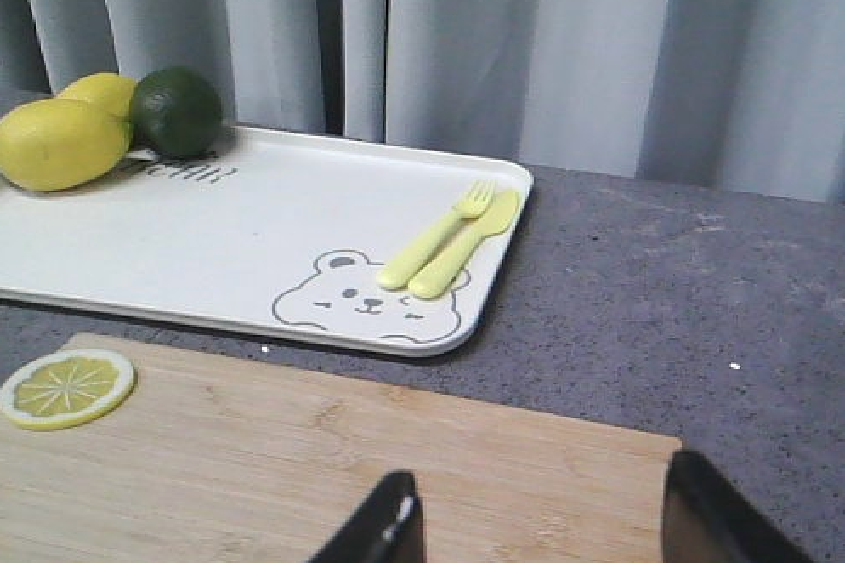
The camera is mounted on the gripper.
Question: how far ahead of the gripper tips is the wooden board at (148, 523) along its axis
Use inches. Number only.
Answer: 7.6

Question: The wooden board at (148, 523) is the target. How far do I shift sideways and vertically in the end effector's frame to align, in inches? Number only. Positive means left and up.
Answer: (+6.4, -5.5)

